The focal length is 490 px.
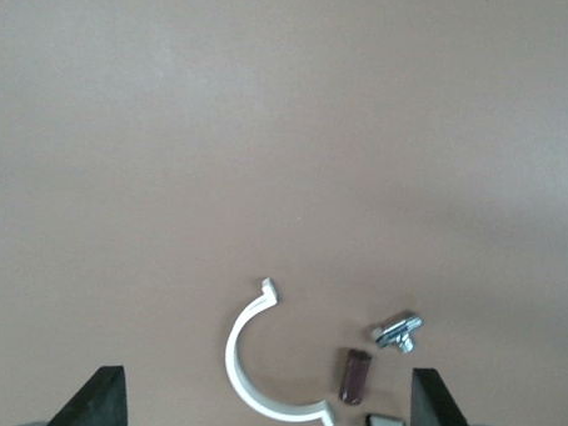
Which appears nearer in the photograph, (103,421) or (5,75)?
(103,421)

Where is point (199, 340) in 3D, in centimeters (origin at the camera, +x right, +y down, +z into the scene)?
(-10.5, 15.9, 60.5)

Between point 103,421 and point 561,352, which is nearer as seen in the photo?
point 103,421

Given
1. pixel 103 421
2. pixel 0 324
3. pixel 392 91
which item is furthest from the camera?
pixel 0 324

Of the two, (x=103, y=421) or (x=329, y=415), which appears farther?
(x=329, y=415)

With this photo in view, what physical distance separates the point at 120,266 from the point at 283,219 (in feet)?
0.681

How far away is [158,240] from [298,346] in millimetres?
215

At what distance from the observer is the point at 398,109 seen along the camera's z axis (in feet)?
1.785

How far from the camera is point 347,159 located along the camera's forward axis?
1.828 ft

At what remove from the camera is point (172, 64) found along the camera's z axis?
0.552m

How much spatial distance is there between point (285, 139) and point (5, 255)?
373 millimetres

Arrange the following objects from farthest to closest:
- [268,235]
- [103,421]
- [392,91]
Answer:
[268,235]
[392,91]
[103,421]

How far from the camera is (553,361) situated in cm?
58.2

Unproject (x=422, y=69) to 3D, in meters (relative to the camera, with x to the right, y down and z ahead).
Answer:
(0.154, -0.161, 0.535)

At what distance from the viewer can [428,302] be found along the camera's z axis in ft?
1.899

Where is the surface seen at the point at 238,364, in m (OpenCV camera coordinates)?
(-0.057, 0.189, 0.606)

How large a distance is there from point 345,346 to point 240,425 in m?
0.172

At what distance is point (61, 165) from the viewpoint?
579 millimetres

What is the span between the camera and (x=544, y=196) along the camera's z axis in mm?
550

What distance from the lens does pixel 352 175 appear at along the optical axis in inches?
22.04

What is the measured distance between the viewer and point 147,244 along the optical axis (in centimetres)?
58.9

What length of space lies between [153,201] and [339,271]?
0.237m

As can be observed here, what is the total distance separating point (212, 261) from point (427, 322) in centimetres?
27.1
